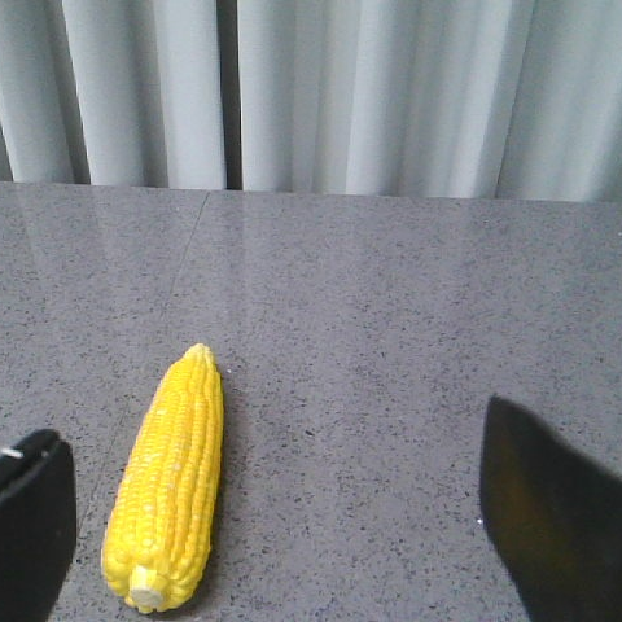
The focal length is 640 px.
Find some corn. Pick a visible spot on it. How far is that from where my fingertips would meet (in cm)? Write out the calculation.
Where the fingertips would meet: at (285, 471), depth ≈ 11.7 cm
Corn: at (157, 543), depth ≈ 29.1 cm
Forward = object depth − fingertip depth = 29.1 − 11.7 = 17.4 cm
Right of the fingertips ≈ -5.4 cm
Down from the fingertips ≈ 8.0 cm
Straight-line distance = √(forward² + right² + down²) = √(17.4² + (-5.4)² + 8.0²) = 19.9 cm
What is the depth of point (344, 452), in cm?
39.7
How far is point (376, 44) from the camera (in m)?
0.619
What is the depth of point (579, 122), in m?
0.651
